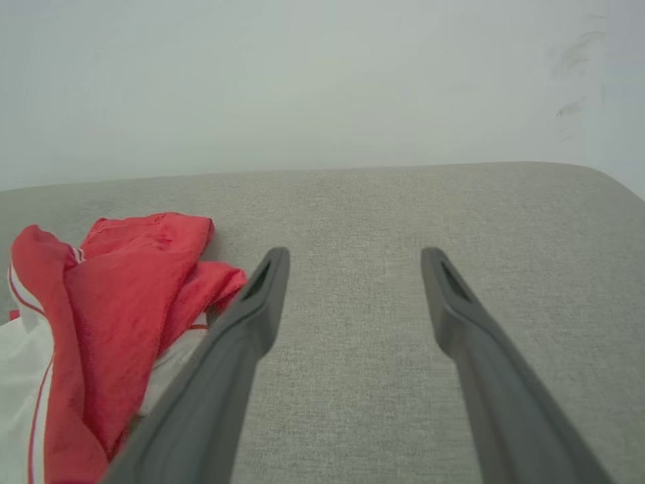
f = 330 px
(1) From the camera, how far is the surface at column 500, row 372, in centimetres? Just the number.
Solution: 6.3
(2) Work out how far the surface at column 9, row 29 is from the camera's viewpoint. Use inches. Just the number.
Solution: 23.3
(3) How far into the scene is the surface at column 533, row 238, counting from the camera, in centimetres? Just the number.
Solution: 29.8
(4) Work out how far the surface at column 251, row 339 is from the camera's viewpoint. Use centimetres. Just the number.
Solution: 8.0
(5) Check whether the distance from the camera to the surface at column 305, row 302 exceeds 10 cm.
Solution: yes
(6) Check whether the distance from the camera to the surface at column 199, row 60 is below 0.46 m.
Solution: no
